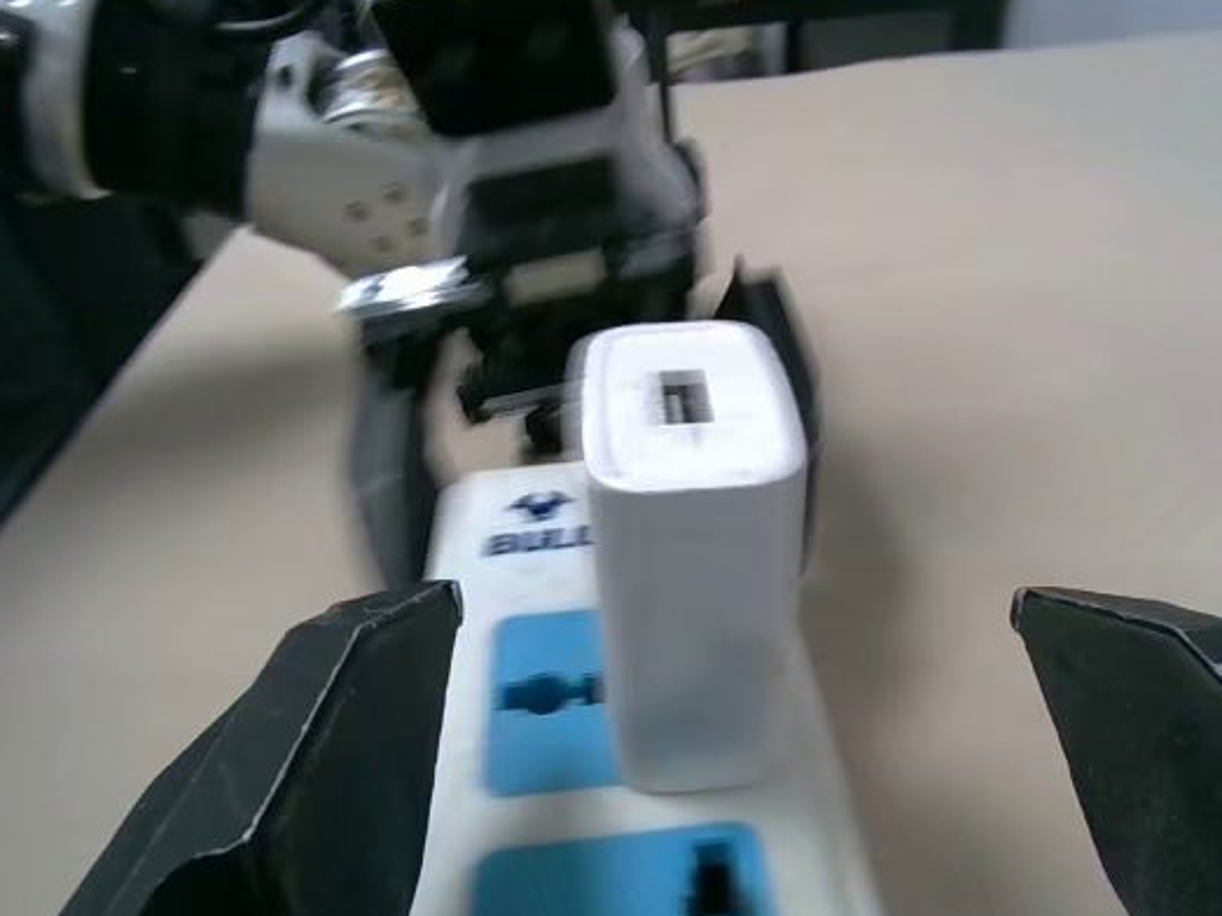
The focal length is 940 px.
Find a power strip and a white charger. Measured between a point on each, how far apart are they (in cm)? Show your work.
Power strip: at (629, 844), depth ≈ 11.0 cm
White charger: at (692, 554), depth ≈ 9.9 cm
Gap across the image ≈ 3.5 cm
Depth gap = 11.0 − 9.9 = 1.1 cm
Total distance = √(gap across the image² + depth gap²) = √(3.5² + 1.1²) = 3.7 cm
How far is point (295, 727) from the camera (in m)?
0.066
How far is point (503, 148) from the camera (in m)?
0.185
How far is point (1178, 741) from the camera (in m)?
0.075
